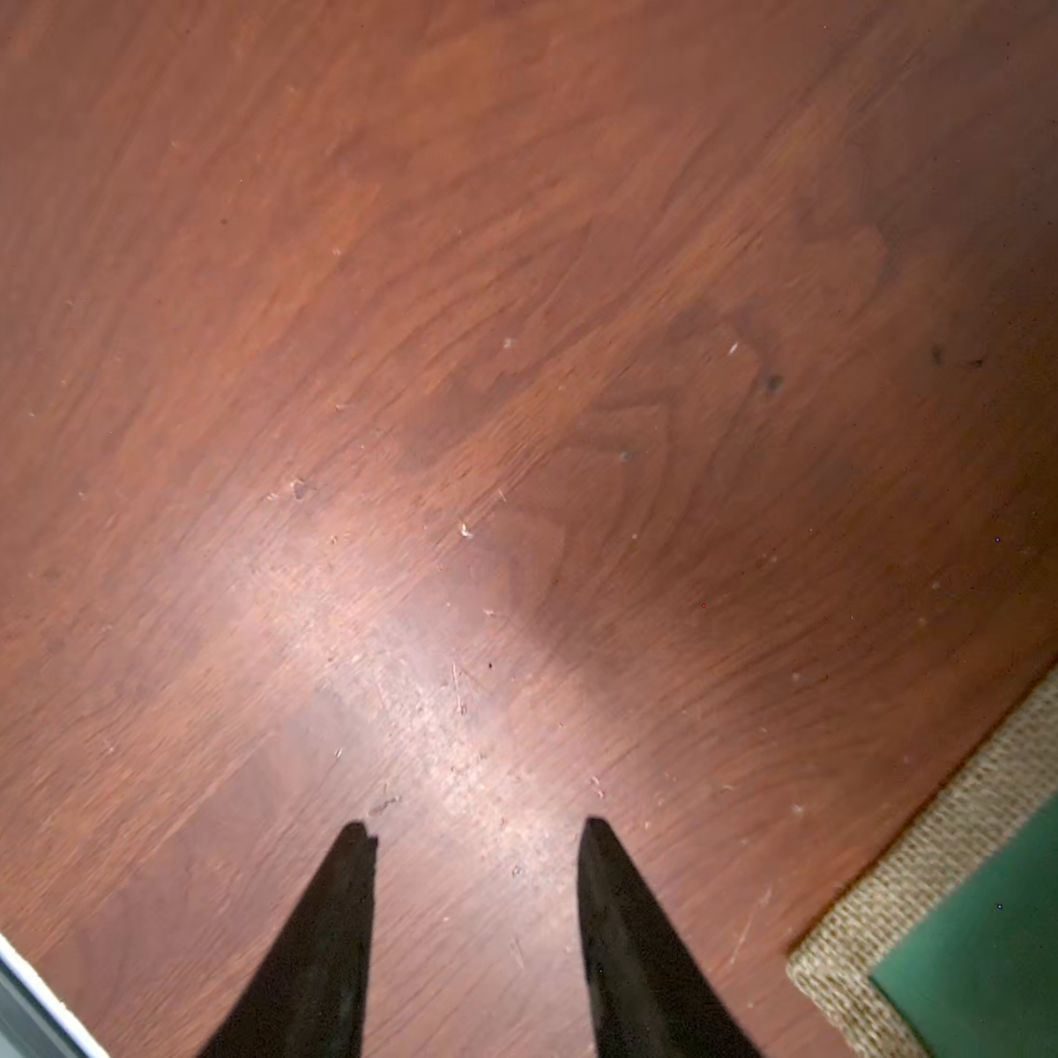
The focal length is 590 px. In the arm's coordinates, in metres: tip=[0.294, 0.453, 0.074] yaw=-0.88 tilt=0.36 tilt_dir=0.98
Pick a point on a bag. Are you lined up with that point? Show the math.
Bag: at (1036, 706)
Going straight down, the gripper lands at: (517, 711)
Gap right in the picture ≈ 0.119 m
Gap up in the picture ≈ 0.008 m
Picture right, in the arm's axes = (cos(yaw), sin(yaw)) = (cos(-0.88), sin(-0.88)) = (0.637, -0.771)
Picture up, in the arm's axes = (-sin(yaw), cos(yaw)) = (0.771, 0.637)
Move = gap right × picture right + gap up × picture up = 0.119 × (0.637, -0.771) + 0.008 × (0.771, 0.637) = (0.082, -0.087) m
Target = tip + move = (0.294, 0.453) + (0.082, -0.087) = (0.376, 0.366) m
Length of the move = √(0.082² + (-0.087)²) = 0.120 m
Lined up (within 0.02 m)? 0.120 ≥ 0.02, so no
